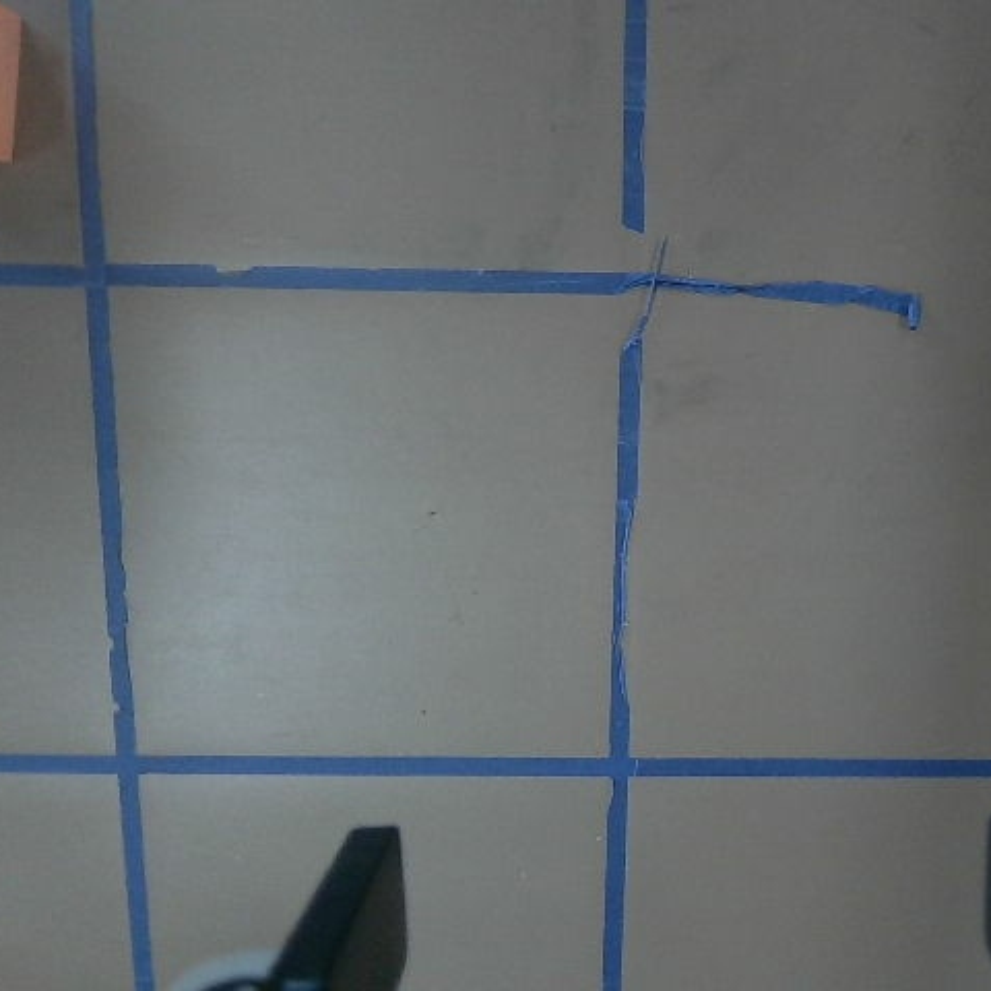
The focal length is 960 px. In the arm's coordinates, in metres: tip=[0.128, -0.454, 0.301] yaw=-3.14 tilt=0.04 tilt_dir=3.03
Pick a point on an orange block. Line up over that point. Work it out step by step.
Orange block: at (1, 52)
Where the gripper would land: (624, 551)
Gap right in the picture ≈ -0.261 m
Gap up in the picture ≈ 0.225 m
Picture right, in the arm's axes = (cos(yaw), sin(yaw)) = (cos(-3.14), sin(-3.14)) = (-1.000, -0.002)
Picture up, in the arm's axes = (-sin(yaw), cos(yaw)) = (0.002, -1.000)
Move = gap right × picture right + gap up × picture up = -0.261 × (-1.000, -0.002) + 0.225 × (0.002, -1.000) = (0.261, -0.224) m
New position = tip + move = (0.128, -0.454) + (0.261, -0.224) = (0.389, -0.678) m
Length of the move = √(0.261² + (-0.224)²) = 0.344 m
Lined up before the move (within 0.02 m)? 0.344 ≥ 0.02, so no
